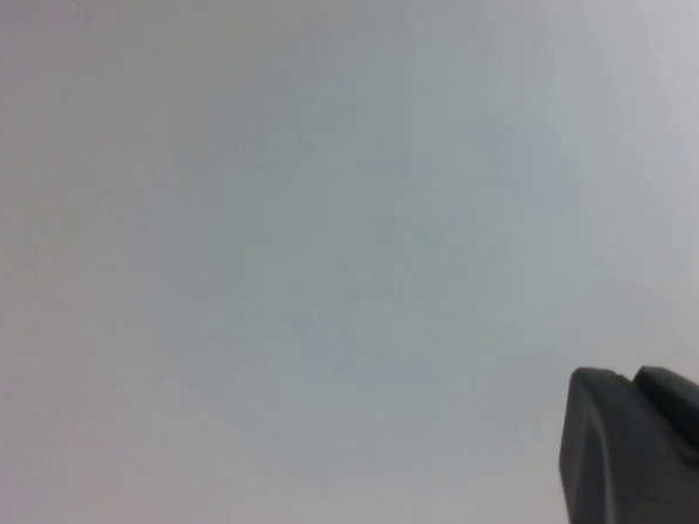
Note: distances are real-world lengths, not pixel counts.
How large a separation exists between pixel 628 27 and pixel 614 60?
0.019m

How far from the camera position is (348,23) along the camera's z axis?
0.398 metres

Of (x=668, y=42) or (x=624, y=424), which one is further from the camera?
(x=668, y=42)

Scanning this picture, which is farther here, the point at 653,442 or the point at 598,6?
the point at 598,6

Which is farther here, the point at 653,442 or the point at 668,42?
the point at 668,42

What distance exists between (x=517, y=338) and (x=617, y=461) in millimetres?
350

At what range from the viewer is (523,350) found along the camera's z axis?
423 mm

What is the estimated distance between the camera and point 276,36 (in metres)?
0.398

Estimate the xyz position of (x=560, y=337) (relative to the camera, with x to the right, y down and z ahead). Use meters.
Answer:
(0.126, 0.045, 0.422)

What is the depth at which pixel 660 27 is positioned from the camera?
1.311ft

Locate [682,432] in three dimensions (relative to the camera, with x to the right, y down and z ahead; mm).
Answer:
(41, 21, 88)

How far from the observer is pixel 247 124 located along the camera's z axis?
1.327 ft

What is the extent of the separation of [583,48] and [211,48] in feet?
0.681

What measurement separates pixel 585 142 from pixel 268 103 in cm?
18.3

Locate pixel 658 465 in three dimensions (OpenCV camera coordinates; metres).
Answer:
(0.034, 0.022, 0.078)

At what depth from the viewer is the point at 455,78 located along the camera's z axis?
0.402m

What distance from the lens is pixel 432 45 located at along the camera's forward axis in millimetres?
400

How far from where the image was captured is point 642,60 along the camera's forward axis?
0.402m

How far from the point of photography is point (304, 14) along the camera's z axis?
1.302ft

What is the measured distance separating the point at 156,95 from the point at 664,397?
357 mm

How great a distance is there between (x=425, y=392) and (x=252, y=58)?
0.218 meters
